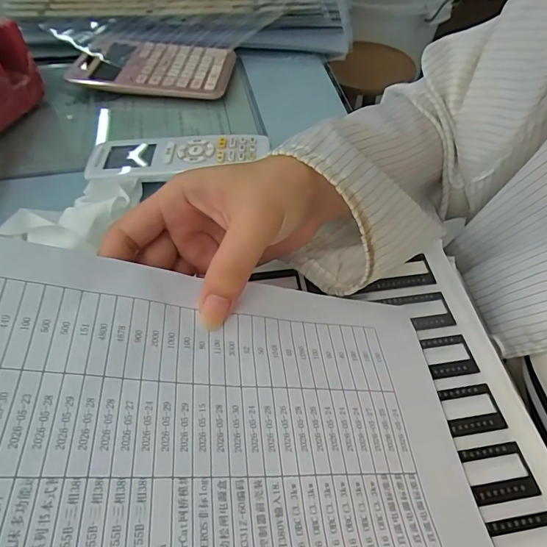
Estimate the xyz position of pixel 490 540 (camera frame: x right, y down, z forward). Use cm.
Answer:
(9.9, 12.2, 19.3)

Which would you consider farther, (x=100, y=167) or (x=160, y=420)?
(x=100, y=167)

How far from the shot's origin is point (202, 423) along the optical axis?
0.601 feet

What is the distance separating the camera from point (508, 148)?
0.28 metres

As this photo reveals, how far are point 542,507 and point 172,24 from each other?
0.60 metres

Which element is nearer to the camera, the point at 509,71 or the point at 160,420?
the point at 160,420

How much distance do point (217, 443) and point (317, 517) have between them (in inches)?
1.98

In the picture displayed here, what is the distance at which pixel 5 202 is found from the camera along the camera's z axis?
1.365 feet

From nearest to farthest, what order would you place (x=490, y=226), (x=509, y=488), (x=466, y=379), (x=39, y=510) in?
(x=39, y=510) → (x=509, y=488) → (x=466, y=379) → (x=490, y=226)

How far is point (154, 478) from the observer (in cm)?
16.1

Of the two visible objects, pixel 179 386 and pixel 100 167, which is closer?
pixel 179 386

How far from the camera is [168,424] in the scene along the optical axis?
178 mm

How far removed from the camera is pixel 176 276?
226mm

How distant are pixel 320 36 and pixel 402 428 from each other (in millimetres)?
492

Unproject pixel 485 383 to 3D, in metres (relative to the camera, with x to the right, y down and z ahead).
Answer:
(0.120, 0.062, 0.240)

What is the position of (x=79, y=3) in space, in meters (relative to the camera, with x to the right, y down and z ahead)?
(-0.270, -0.377, 0.591)

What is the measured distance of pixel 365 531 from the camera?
17.6 centimetres

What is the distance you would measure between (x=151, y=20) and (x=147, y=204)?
44.3cm

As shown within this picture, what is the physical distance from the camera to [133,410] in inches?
6.93

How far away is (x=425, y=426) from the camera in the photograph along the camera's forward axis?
0.22m

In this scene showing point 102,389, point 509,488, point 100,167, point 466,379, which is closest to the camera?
point 102,389

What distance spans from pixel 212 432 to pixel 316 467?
49 mm

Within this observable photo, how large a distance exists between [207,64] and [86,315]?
401 millimetres
